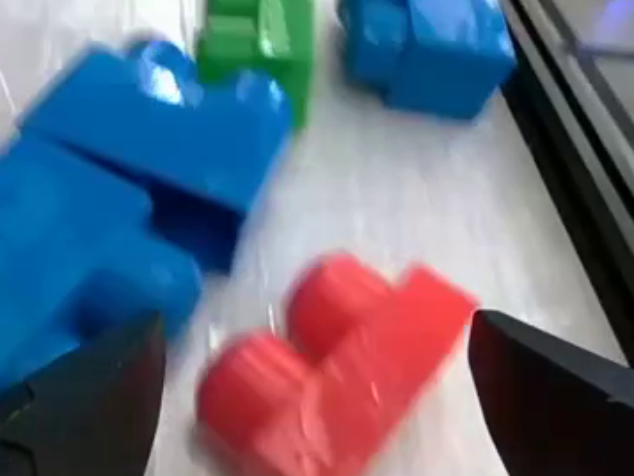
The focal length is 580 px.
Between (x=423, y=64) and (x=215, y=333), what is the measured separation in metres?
0.127

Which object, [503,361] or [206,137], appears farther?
[206,137]

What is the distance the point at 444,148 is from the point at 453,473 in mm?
121

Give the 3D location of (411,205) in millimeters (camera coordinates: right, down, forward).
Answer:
(32, -11, 203)

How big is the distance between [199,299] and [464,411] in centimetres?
7.9

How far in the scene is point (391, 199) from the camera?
7.96 inches

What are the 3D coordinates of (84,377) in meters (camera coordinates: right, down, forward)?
(-0.031, 0.018, 0.072)

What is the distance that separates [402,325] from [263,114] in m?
0.074

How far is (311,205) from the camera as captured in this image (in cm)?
19.3

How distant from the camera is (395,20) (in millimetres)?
216

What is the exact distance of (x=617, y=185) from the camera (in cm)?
21.1

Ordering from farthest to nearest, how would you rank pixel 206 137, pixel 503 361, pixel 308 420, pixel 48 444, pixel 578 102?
pixel 578 102, pixel 206 137, pixel 308 420, pixel 503 361, pixel 48 444

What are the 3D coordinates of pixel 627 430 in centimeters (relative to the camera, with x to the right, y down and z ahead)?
(3.6, 2.3, 7.0)

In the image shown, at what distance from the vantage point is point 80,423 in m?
0.065

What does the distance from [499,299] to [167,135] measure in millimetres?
114

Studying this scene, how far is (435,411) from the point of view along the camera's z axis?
0.524 feet

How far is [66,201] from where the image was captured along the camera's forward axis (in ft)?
0.442

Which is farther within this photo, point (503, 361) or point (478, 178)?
point (478, 178)

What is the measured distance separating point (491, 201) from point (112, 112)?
13.4cm

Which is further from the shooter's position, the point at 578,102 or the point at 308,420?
the point at 578,102

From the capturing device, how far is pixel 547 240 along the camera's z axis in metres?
0.207

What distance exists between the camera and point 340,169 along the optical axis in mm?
205

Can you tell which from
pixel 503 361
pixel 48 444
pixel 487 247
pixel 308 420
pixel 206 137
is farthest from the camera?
pixel 487 247
